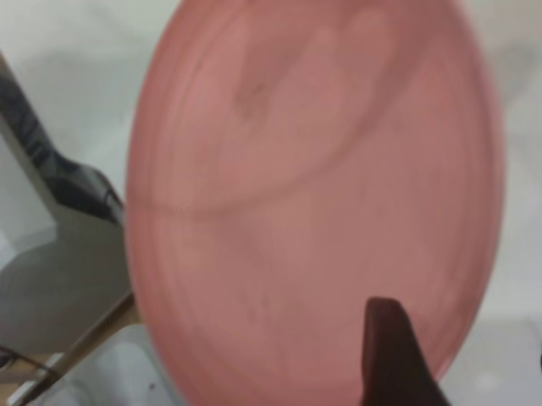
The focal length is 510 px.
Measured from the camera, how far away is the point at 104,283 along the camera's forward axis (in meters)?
1.20

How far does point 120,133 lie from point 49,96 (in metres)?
0.09

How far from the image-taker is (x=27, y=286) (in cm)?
98.3

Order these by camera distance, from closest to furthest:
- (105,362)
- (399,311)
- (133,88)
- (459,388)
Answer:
1. (399,311)
2. (459,388)
3. (133,88)
4. (105,362)

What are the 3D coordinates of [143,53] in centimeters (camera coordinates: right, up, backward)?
(-10.4, 13.0, -43.7)

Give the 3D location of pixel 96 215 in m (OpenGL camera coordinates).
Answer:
(-0.393, -0.018, -1.192)

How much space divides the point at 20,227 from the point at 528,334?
33.86 inches

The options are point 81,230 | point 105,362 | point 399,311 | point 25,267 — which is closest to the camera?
point 399,311

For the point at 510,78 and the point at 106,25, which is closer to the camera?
the point at 510,78

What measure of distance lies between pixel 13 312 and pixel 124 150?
743mm

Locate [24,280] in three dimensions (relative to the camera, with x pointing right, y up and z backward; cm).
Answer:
(-44.9, -13.6, -96.4)

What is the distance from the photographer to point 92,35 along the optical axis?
0.46 meters

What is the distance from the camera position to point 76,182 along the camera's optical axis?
1.40 m

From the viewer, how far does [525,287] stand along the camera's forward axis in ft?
0.98

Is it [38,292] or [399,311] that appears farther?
[38,292]

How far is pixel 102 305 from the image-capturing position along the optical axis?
125.2cm

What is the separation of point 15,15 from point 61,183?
80.2 cm

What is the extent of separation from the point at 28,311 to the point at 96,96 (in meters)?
0.75

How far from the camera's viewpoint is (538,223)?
0.30m

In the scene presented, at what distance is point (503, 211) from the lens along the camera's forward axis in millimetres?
312

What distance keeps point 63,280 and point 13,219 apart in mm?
189

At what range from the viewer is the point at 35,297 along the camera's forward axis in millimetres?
1028

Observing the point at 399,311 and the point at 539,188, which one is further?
the point at 539,188
